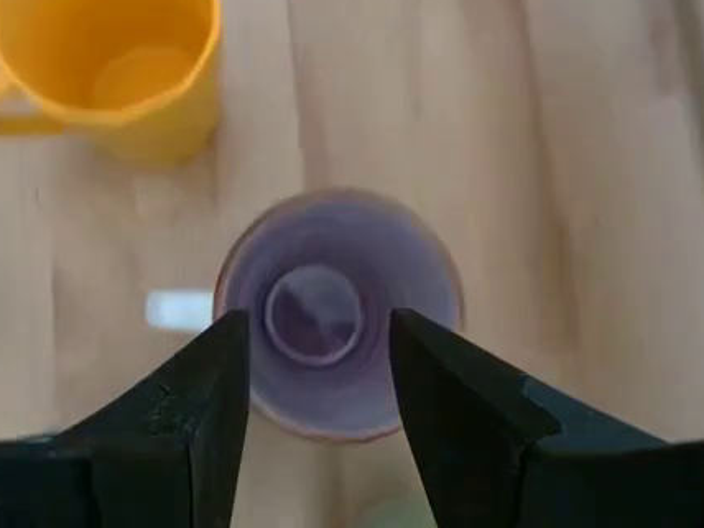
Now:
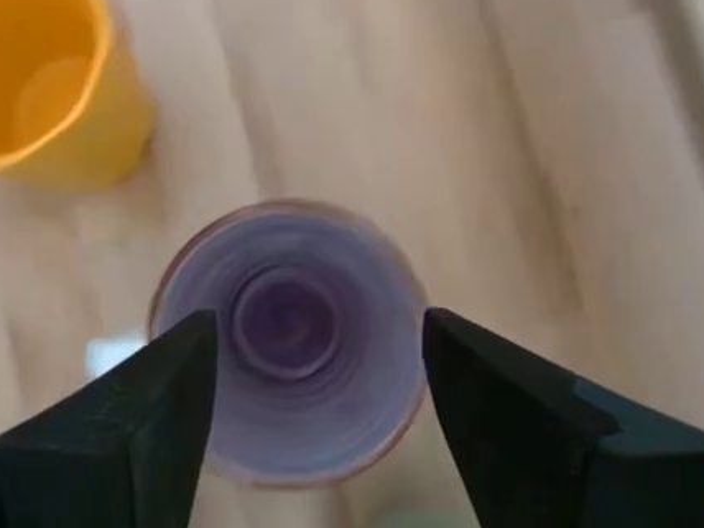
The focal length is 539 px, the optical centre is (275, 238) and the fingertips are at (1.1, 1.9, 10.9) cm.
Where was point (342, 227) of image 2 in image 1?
[396, 219]
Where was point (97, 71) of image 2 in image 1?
[203, 59]
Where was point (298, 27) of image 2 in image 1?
[363, 51]
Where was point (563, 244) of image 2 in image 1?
[569, 276]
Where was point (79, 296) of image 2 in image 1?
[126, 258]
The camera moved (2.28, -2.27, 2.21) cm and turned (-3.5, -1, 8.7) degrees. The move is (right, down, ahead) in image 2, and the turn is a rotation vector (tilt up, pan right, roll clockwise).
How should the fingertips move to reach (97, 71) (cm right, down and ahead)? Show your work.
Match in image 1: (203, 59)
Lens distortion: small
Without the rotation = (203, 59) rotated by (3.5, 1, -8.7) degrees = (182, 35)
Parallax in x = 182 - 97 = 85 px
Pixels from centre = 182 - 275 = -93 px
Depth = (focal length · move right - pixels from centre · move ahead) / parallax = (539 · 2.28 - (-93) · 2.21) / 85 = (1228.92 - (-205.53)) / 85 = 1434.45 / 85 = 16.9 cm
Right of the camera = (x - centre x) · depth / focal length = (97 - 275) · 16.9 / 539 = -5.6 cm
Down from the camera = (y - centre y) · depth / focal length = (71 - 238) · 16.9 / 539 = -5.2 cm
From the fingertips = (right, down, depth) - fingertips = (-5.6, -5.2, 16.9) - (1.1, 1.9, 10.9) = (-6.7, -7.1, 6.0) cm
Between the fingers? no
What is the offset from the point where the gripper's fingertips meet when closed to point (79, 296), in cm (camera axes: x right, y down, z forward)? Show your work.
Match in image 1: (126, 258)
Lens distortion: small
Without the rotation = (126, 258) rotated by (3.5, 1, -8.7) degrees = (138, 247)
Parallax in x = 138 - 79 = 59 px
Pixels from centre = 138 - 275 = -137 px
Depth = (focal length · move right - pixels from centre · move ahead) / parallax = (539 · 2.28 - (-137) · 2.21) / 59 = (1228.92 - (-302.77)) / 59 = 1531.69 / 59 = 26.0 cm
Right of the camera = (x - centre x) · depth / focal length = (79 - 275) · 26.0 / 539 = -9.5 cm
Down from the camera = (y - centre y) · depth / focal length = (296 - 238) · 26.0 / 539 = 2.8 cm
From the fingertips = (right, down, depth) - fingertips = (-9.5, 2.8, 26.0) - (1.1, 1.9, 10.9) = (-10.6, 0.9, 15.1) cm
Between the fingers? no
